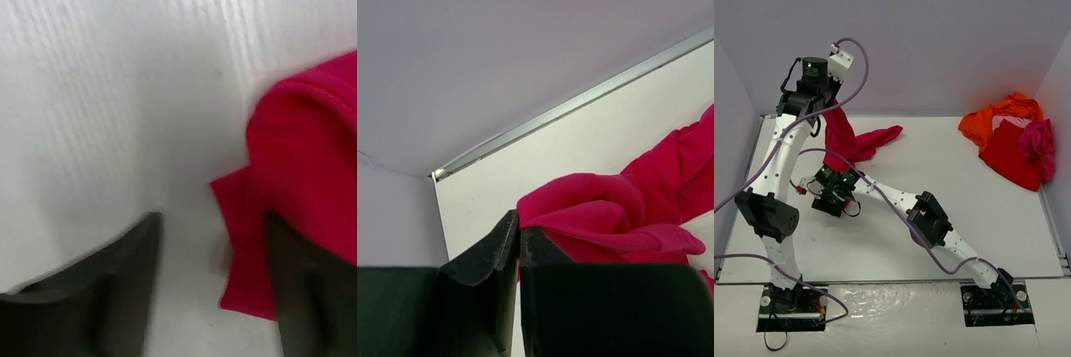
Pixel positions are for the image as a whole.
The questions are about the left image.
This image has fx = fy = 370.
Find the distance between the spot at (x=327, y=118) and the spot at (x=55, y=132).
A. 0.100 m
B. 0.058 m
A
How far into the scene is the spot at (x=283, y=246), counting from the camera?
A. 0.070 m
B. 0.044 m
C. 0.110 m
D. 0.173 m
C
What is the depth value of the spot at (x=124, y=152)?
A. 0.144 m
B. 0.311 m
A
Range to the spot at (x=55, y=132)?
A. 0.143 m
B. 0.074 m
A
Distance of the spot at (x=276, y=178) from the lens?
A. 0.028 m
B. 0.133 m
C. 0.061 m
B
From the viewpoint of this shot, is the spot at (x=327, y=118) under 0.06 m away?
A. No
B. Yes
A
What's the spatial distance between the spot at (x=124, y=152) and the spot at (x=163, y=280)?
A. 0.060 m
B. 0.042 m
A
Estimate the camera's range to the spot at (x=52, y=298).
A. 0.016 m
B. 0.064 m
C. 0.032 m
B
